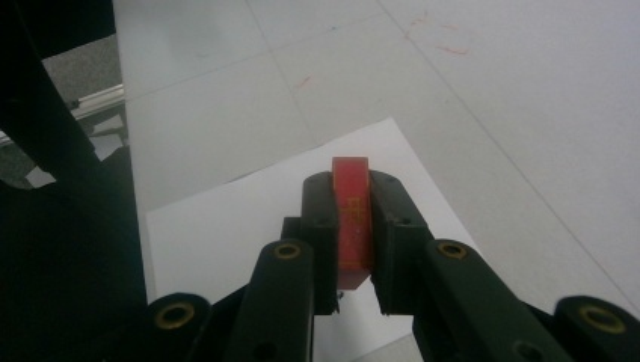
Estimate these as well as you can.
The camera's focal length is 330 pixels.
Operator: Which is farther out, the spot at (x=396, y=276) or the spot at (x=47, y=312)?
Robot: the spot at (x=47, y=312)
Operator: How far into the scene is the small red block near (x=350, y=219), counting from the camera?
Robot: 9.2 cm
Operator: camera to the spot at (x=228, y=270) distance pls
Robot: 16.0 cm
Operator: distance from camera to the spot at (x=180, y=242)?
Robot: 16.9 cm
